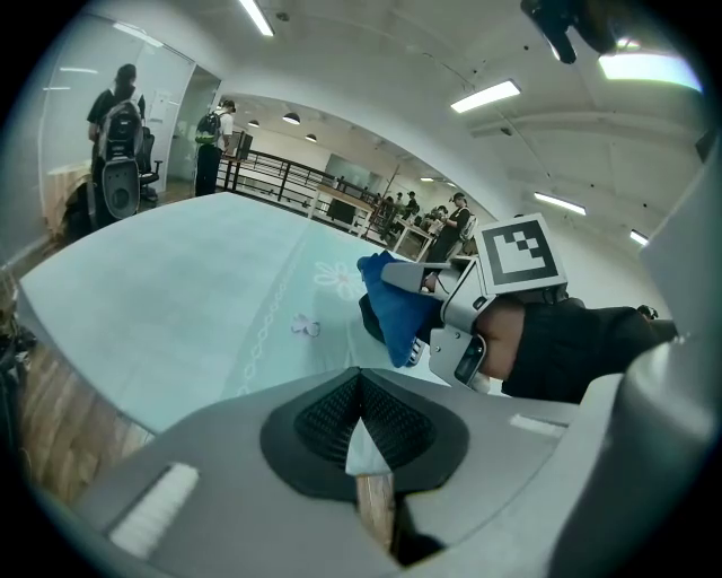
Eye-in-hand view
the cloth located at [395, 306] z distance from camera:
0.21 m
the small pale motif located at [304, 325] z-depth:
0.24 m
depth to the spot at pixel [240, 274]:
0.26 m
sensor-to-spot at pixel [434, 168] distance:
3.21 m
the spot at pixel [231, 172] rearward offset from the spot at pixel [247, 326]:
2.44 m
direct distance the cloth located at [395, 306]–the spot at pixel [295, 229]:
0.49 m
